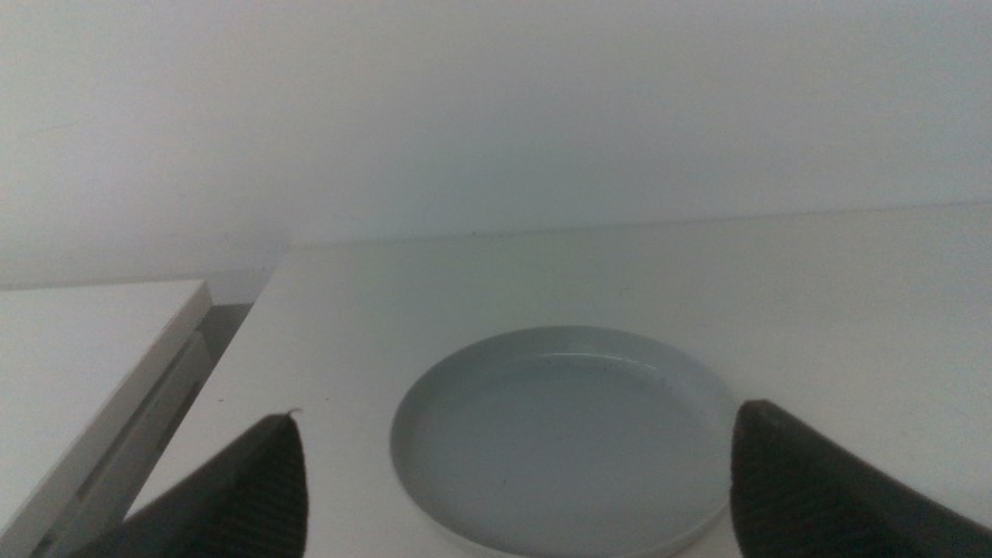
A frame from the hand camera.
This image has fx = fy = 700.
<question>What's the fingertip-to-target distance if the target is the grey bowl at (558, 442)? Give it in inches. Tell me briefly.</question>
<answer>My estimate: 10 inches.</answer>
